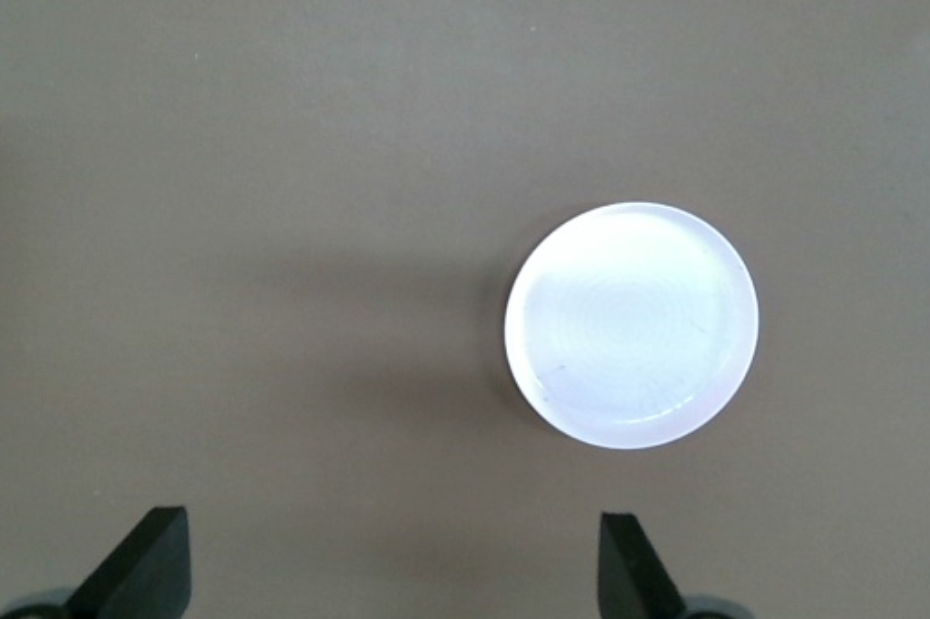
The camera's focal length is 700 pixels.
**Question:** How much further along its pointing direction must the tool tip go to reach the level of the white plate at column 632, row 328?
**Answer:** Roughly 36.0 cm.

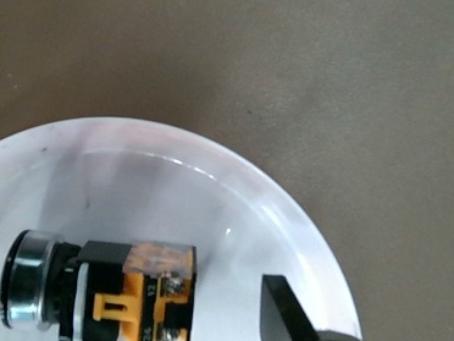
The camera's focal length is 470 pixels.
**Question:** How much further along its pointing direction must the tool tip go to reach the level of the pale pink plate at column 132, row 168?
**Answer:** Roughly 2.3 cm.

